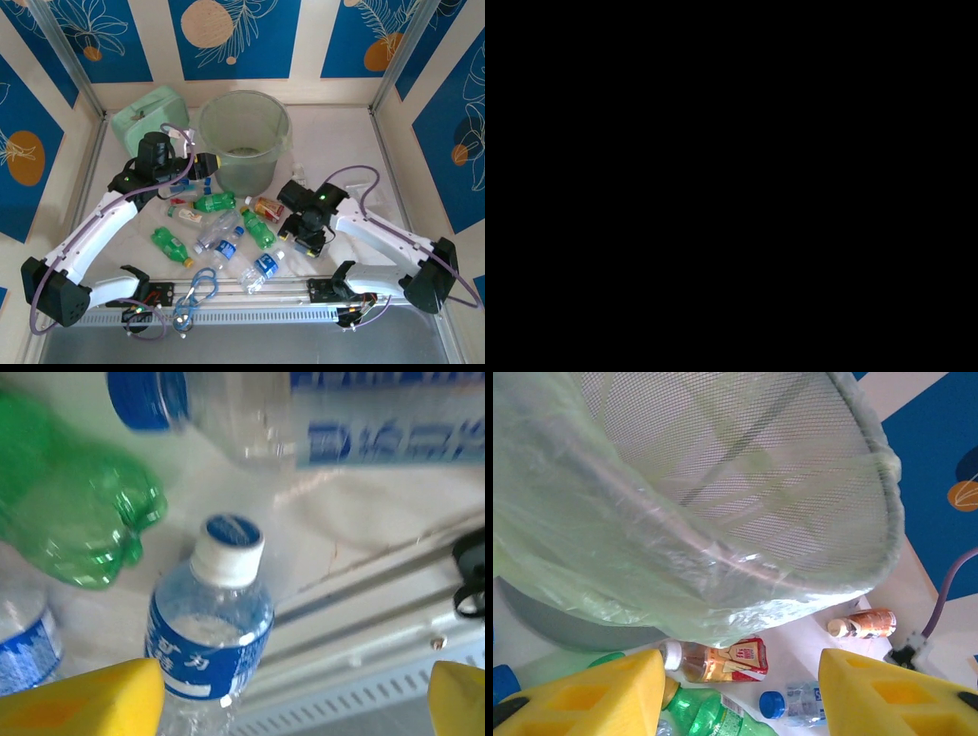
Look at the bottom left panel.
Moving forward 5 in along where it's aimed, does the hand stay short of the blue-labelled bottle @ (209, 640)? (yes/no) No.
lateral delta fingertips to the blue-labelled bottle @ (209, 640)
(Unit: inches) 1.6 in to the left.
